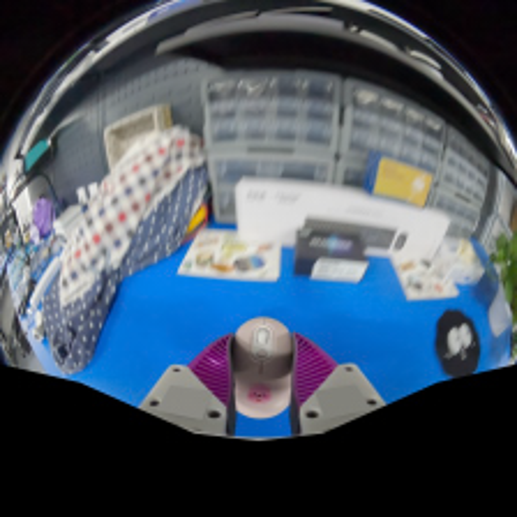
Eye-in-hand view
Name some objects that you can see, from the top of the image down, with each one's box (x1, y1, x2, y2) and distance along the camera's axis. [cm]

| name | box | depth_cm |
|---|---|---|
| beige basket | [104, 104, 173, 171] | 50.1 |
| polka dot fabric bag | [44, 127, 208, 374] | 36.8 |
| yellow and blue box | [365, 152, 434, 208] | 31.0 |
| small black box | [295, 226, 367, 282] | 36.2 |
| sticker sheet | [178, 228, 282, 282] | 44.5 |
| sticker sheet | [392, 258, 459, 300] | 36.4 |

